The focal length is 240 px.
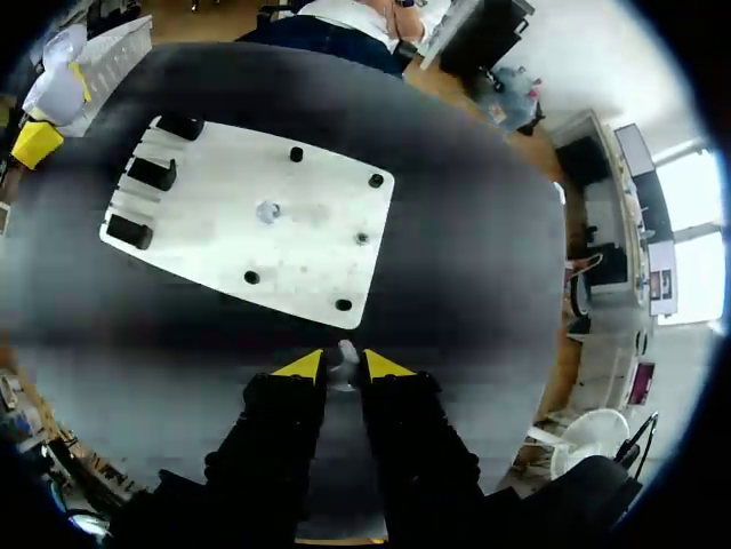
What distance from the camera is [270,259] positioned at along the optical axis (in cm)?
19.8

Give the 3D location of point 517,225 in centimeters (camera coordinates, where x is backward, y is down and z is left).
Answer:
(-28.8, -5.9, -24.0)

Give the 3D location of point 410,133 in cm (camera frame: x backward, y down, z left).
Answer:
(-25.6, -16.2, -7.1)

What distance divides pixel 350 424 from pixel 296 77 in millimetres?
401

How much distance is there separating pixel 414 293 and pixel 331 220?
0.348ft

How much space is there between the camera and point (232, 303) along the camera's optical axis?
0.624 feet

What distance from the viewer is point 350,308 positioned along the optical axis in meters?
0.21

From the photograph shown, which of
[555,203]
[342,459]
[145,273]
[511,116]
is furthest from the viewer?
[511,116]

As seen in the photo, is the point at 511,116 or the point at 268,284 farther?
the point at 511,116

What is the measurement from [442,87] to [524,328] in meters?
1.78

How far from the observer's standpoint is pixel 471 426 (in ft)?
0.77

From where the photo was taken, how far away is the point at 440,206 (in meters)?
0.25

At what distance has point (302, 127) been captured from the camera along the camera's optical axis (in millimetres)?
223

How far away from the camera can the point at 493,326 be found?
0.26 meters

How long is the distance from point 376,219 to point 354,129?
0.11 m

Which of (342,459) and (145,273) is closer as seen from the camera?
(145,273)

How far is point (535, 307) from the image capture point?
0.28 m

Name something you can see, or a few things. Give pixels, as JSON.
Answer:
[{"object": "earbud", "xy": [348, 352]}]
